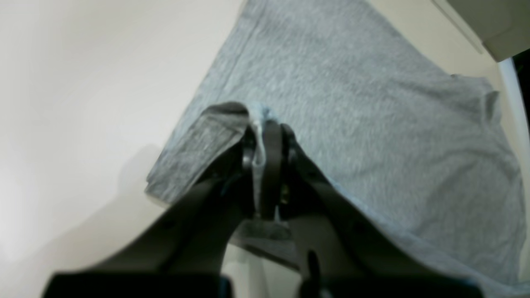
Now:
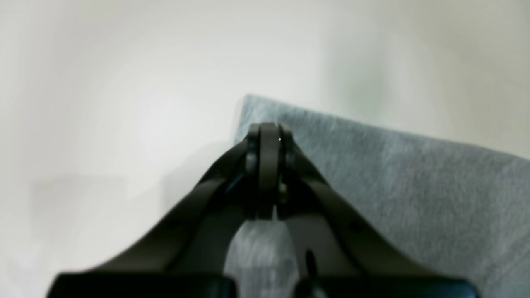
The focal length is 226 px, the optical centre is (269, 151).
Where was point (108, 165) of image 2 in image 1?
out of view
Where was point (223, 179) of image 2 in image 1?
on the gripper
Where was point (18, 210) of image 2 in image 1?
out of view
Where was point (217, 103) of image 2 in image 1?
out of view
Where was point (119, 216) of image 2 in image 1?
[50, 12]
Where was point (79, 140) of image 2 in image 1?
out of view
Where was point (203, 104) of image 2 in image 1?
out of view
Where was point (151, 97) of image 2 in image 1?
out of view
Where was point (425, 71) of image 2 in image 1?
[320, 32]
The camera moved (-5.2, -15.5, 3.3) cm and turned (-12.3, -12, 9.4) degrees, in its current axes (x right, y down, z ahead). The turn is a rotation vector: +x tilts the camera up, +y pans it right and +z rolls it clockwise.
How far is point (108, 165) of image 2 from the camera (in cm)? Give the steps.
In image 1: out of view, so can't triangulate
Depth by eye ≈ 14.0 cm
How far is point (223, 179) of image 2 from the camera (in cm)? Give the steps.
In image 1: it moves with the camera, so can't triangulate
Depth by eye ≈ 8.5 cm
